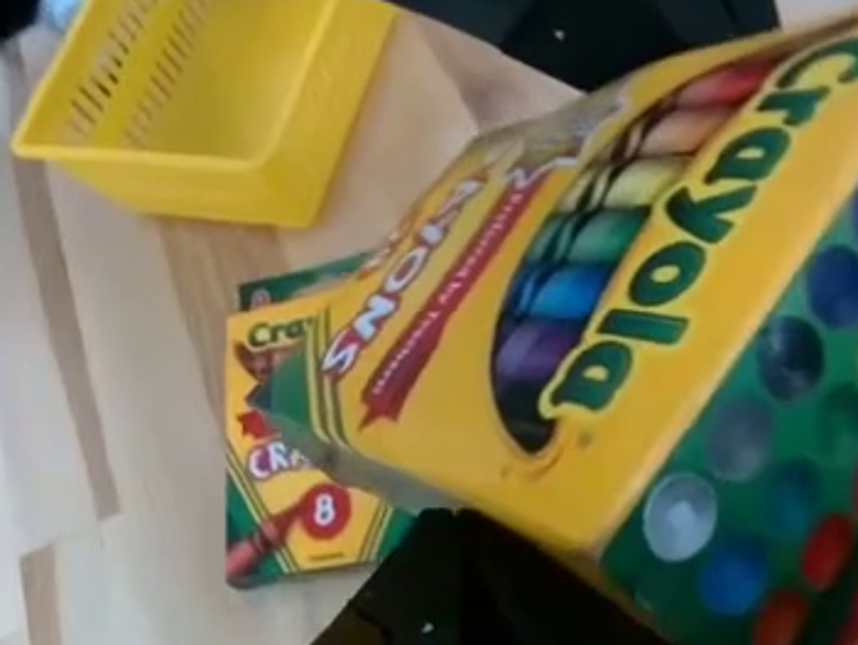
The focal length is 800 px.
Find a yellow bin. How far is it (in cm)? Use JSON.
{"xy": [197, 101], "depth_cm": 35.2}
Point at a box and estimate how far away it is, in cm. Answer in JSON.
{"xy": [660, 351], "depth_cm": 8.0}
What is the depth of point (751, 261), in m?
0.079
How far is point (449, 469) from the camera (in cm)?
9.2
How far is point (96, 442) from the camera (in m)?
0.300
